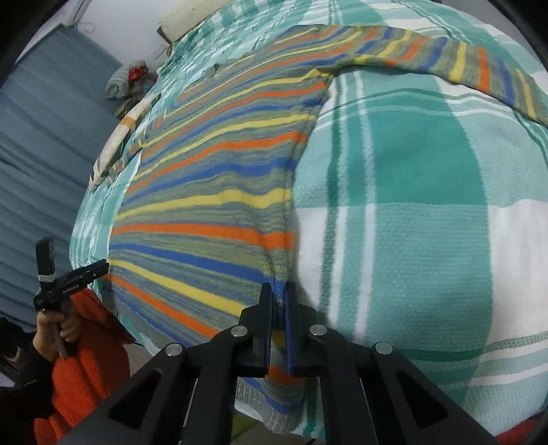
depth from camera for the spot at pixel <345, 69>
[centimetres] Relative to the camera, the spot at pixel <345, 69> sits at a depth of 15.3 centimetres.
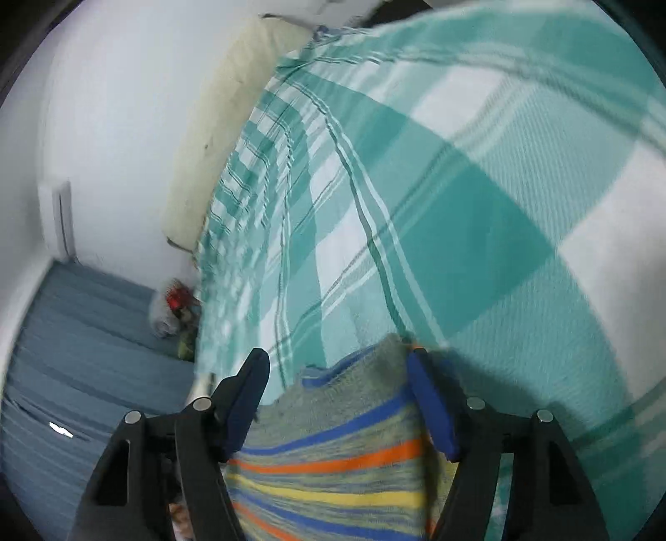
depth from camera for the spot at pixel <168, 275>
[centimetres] Relative to the camera, the spot at pixel <168, 275> sits at a depth of 202.3 centimetres.
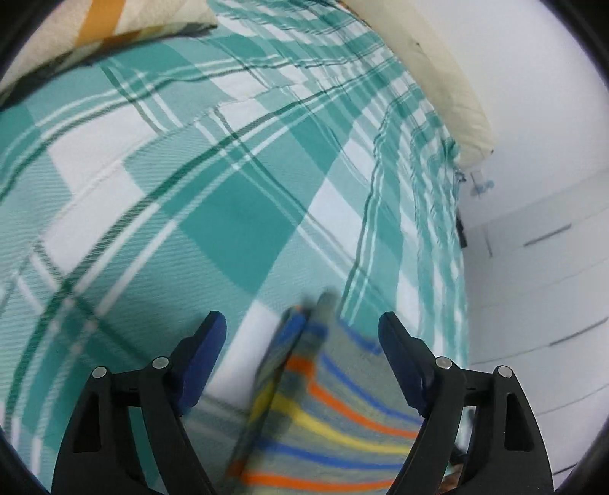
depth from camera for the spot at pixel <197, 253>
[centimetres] Relative to the camera, the spot at pixel <197, 253> sits at a depth of 13.1 centimetres.
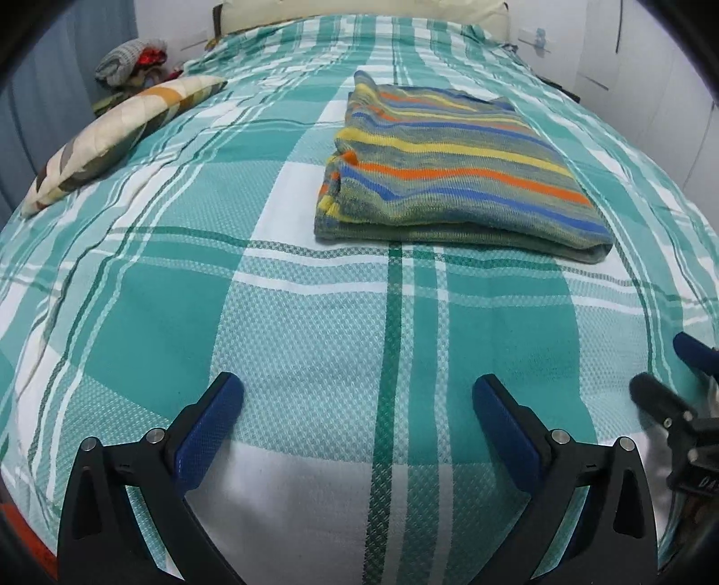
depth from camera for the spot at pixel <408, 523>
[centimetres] Relative to the camera, the spot at pixel <408, 523> sits at a depth of 6.2 centimetres.
